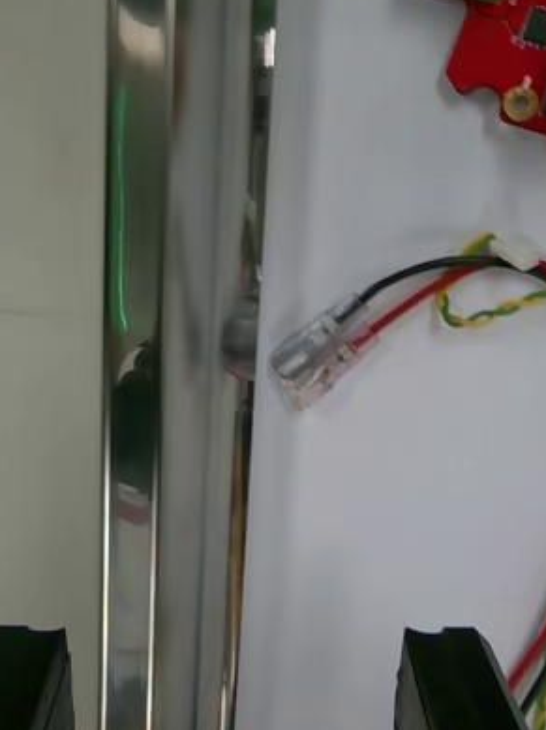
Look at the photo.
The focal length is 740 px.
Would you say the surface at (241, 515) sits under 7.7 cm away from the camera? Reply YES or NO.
NO

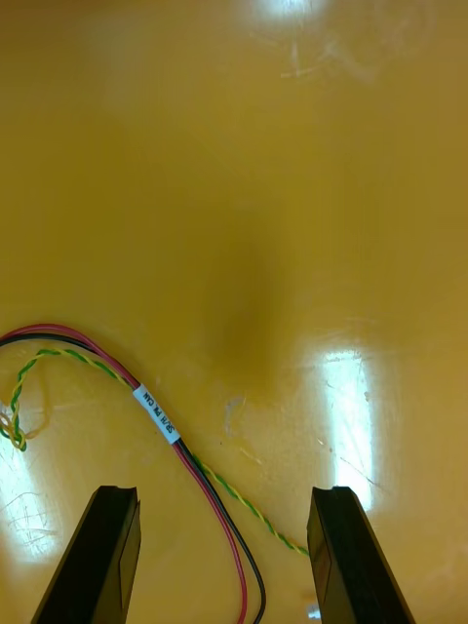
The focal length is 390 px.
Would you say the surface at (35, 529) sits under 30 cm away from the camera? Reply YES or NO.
YES

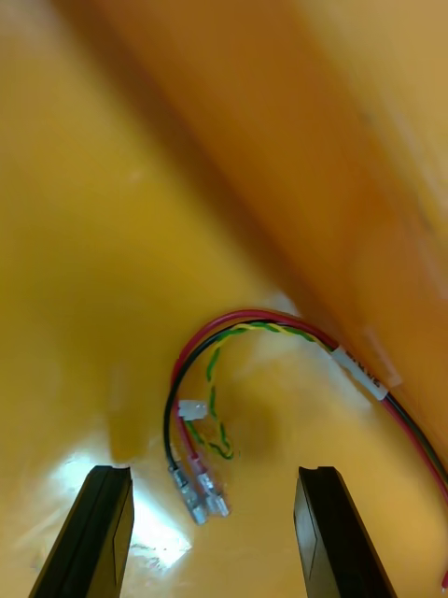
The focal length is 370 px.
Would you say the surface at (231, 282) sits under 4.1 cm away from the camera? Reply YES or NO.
NO

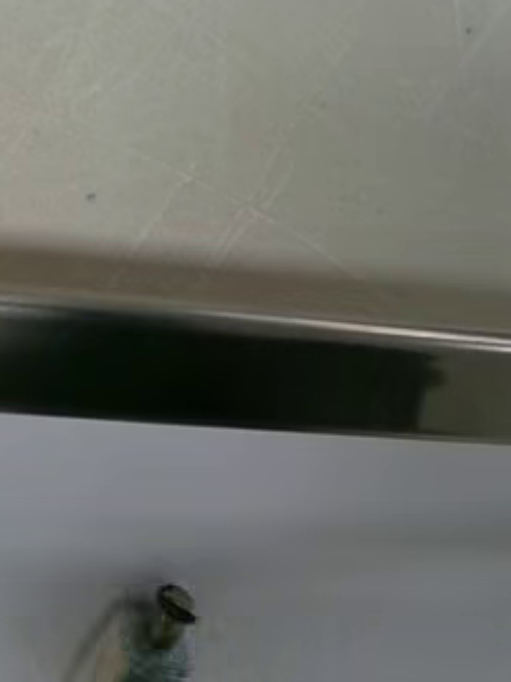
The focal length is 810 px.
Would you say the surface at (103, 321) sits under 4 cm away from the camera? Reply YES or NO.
NO

